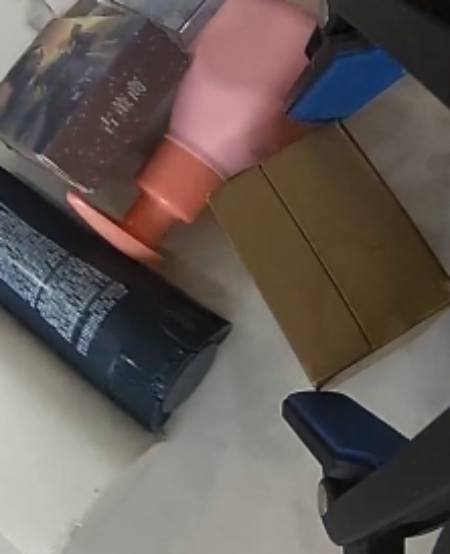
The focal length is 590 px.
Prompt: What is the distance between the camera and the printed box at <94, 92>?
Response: approx. 0.171 metres

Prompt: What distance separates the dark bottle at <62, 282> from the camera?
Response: approx. 0.189 metres

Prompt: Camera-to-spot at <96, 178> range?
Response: approx. 0.171 metres

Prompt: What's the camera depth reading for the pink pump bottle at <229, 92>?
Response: approx. 0.178 metres

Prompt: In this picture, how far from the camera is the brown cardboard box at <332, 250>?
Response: approx. 0.133 metres

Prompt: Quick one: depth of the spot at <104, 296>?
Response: approx. 0.186 metres

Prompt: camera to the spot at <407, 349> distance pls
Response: approx. 0.193 metres

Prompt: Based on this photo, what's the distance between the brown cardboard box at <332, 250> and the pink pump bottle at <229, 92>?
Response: approx. 0.072 metres

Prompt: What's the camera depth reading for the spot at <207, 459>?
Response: approx. 0.199 metres

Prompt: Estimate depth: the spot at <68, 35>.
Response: approx. 0.198 metres

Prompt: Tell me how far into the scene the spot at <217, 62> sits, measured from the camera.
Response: approx. 0.180 metres

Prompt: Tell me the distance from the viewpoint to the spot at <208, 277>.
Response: approx. 0.213 metres

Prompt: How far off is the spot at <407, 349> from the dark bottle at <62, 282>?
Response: approx. 0.117 metres

